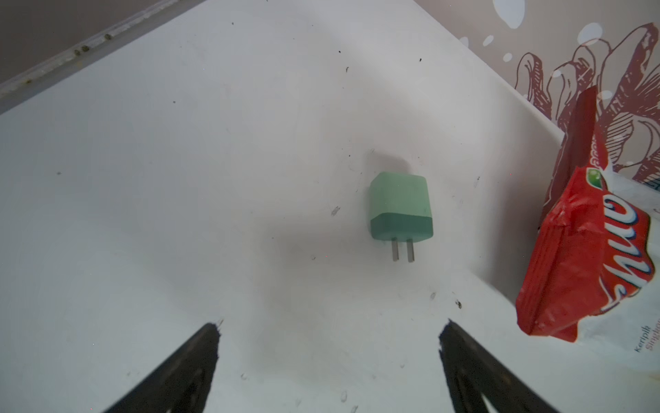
Between the spot at <250, 78> and the spot at <198, 213>, what's the distance, in cm? -> ~11.5 cm
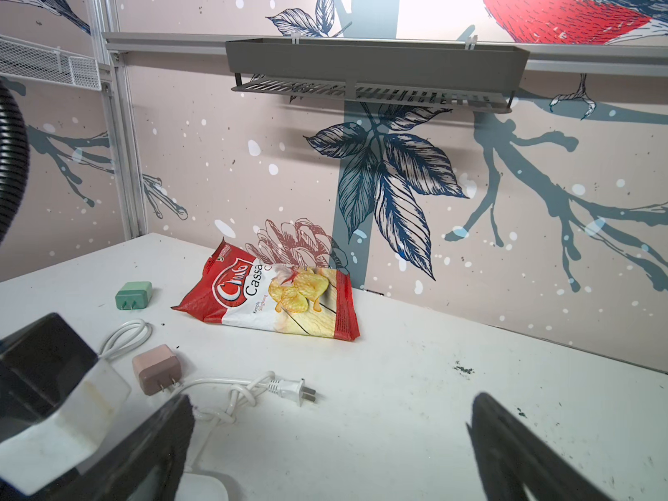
Between the spot at <258, 476> and the spot at <472, 392>, what's the distance, in cm? -> ~28.5 cm
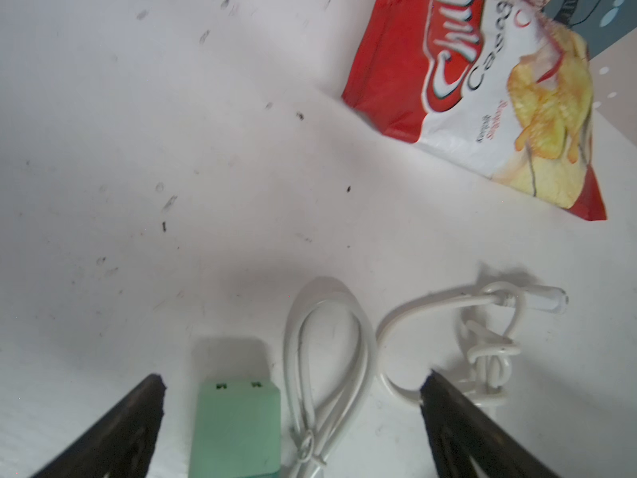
Between the spot at <9, 254> and the spot at <456, 253>, what's the distance, in cm? -> ~28.5 cm
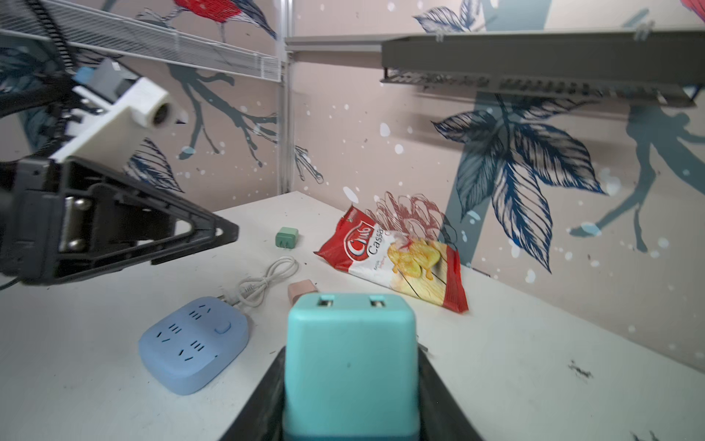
Between the spot at <285, 213> and the spot at <123, 136>, what's the distance, in cm? -> ~51.0 cm
